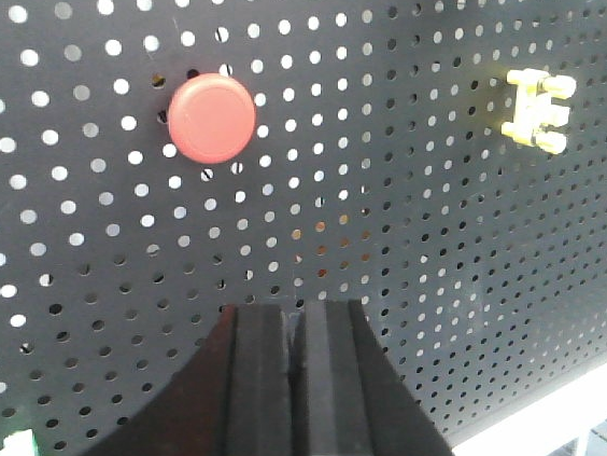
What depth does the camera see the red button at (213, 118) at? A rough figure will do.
22 centimetres.
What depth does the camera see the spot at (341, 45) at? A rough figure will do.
26 centimetres.
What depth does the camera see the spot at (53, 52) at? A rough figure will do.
21 centimetres.
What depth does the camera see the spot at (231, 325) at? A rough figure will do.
10 centimetres.
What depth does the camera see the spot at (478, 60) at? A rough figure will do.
31 centimetres.
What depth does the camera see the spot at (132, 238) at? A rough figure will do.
25 centimetres.
